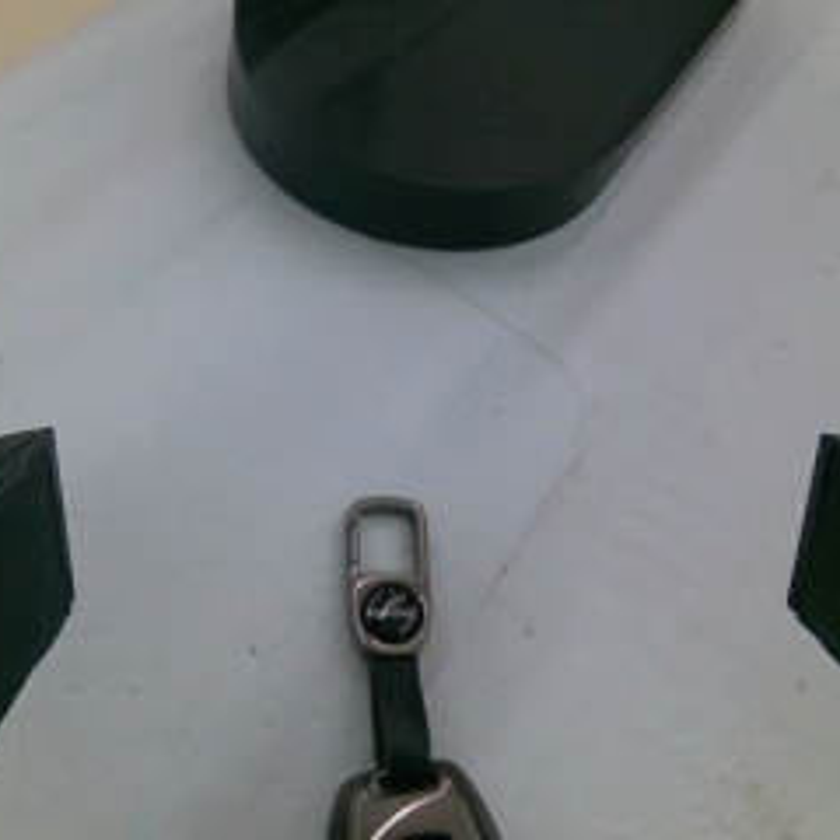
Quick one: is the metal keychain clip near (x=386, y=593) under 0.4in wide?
Nope
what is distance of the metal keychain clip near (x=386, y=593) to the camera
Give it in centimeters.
19cm
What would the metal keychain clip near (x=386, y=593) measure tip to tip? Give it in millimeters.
41mm
